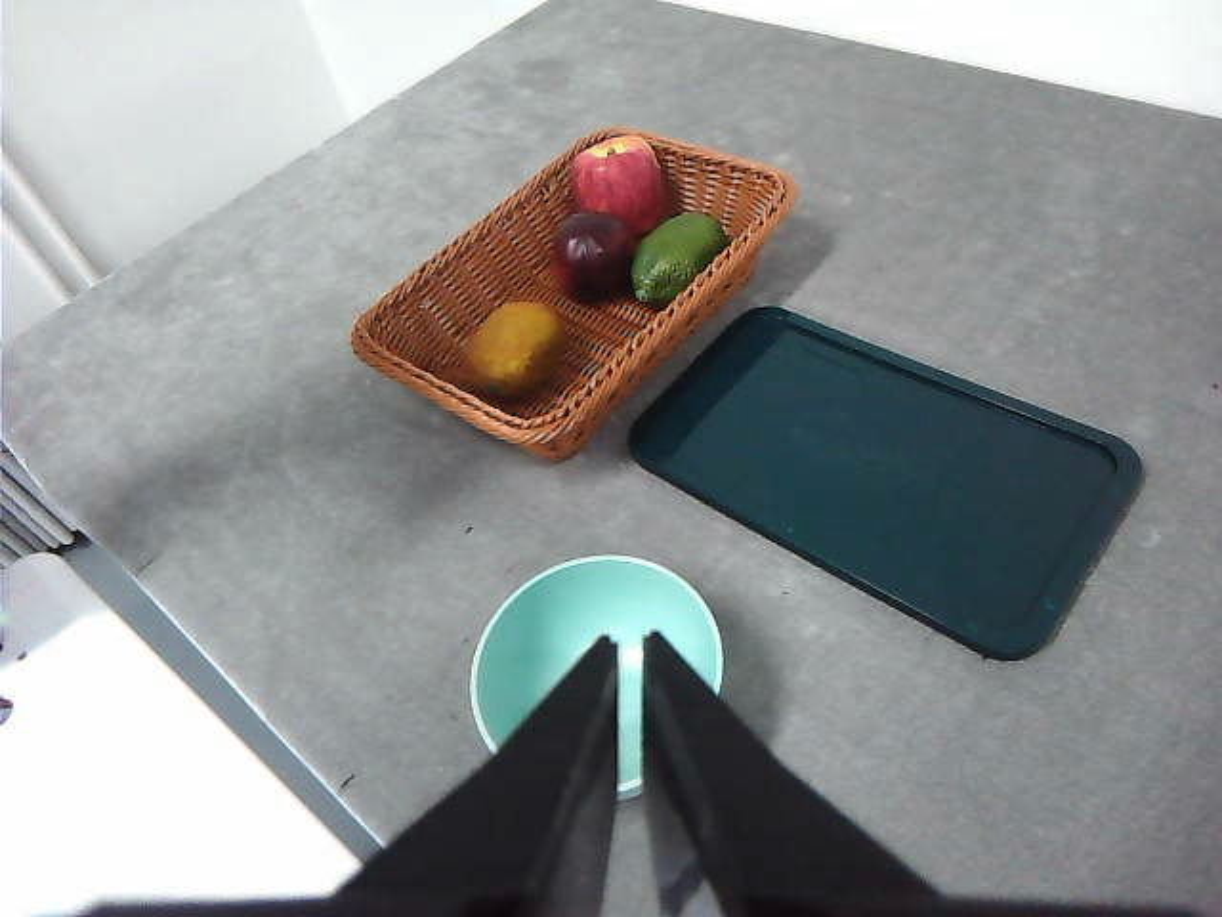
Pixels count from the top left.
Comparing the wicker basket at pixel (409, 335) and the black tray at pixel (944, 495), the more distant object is the wicker basket.
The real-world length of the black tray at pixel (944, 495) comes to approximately 26.6 centimeters.
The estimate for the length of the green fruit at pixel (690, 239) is 7.2 centimeters.
